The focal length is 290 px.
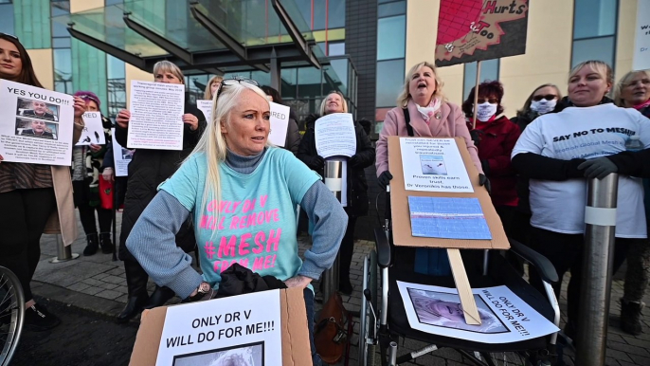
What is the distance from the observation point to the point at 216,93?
5.03 ft

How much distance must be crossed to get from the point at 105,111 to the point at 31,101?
461 inches

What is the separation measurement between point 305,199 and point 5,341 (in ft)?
8.25

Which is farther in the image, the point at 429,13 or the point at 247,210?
the point at 429,13

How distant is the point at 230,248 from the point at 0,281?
1995 millimetres

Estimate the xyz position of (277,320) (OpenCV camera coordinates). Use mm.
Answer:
(-170, 488, 1010)

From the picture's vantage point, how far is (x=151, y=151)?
2469mm

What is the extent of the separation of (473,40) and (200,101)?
2614mm

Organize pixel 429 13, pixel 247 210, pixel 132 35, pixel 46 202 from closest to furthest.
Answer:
1. pixel 247 210
2. pixel 46 202
3. pixel 132 35
4. pixel 429 13

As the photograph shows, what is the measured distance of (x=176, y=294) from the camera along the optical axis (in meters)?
1.27

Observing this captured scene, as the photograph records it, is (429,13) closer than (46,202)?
No

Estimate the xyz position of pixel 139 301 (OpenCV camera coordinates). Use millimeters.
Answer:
(-1715, 1092, 2639)

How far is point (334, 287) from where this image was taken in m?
2.46

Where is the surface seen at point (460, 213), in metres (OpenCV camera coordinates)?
(0.83, 0.19, 1.75)

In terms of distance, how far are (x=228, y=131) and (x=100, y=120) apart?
350 centimetres

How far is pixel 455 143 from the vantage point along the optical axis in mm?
2037

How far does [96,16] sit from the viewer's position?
591cm

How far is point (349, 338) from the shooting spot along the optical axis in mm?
2062

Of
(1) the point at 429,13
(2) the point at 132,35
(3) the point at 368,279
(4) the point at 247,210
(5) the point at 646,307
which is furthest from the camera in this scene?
(1) the point at 429,13

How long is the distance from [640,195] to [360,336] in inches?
83.4

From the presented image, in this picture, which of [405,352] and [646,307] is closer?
[405,352]

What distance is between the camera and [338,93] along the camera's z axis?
3123mm

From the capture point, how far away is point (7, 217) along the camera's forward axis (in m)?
2.12
